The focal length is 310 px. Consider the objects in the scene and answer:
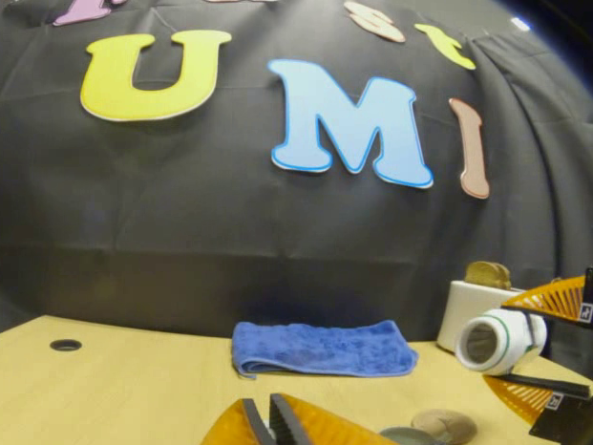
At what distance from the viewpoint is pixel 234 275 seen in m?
0.584

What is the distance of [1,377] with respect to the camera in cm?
19.4

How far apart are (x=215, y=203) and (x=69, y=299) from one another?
397 mm

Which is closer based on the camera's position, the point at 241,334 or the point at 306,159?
the point at 241,334

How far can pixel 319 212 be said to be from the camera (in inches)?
25.20

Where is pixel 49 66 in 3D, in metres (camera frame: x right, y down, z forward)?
(-0.553, -0.507, 0.489)

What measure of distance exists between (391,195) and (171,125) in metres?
0.508

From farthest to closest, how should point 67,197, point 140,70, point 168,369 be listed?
point 140,70 → point 67,197 → point 168,369

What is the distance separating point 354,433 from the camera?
92mm

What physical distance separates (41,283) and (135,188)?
32.2 cm

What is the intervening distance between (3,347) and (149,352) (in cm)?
26.8

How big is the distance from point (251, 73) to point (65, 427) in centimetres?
82.4

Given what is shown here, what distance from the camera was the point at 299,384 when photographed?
15.87 inches

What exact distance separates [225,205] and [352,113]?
399 mm

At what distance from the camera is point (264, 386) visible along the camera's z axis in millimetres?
384

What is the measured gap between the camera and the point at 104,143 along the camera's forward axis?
52.6 centimetres

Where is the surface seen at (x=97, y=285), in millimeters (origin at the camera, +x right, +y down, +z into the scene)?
(-399, 140, 505)

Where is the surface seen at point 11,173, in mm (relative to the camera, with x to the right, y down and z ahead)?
(-588, -158, 433)

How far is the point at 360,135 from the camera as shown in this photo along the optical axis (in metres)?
0.676

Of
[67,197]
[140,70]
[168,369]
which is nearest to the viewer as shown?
[168,369]

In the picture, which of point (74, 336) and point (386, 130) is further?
point (386, 130)

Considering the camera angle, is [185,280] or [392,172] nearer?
[185,280]

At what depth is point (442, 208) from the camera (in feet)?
2.331
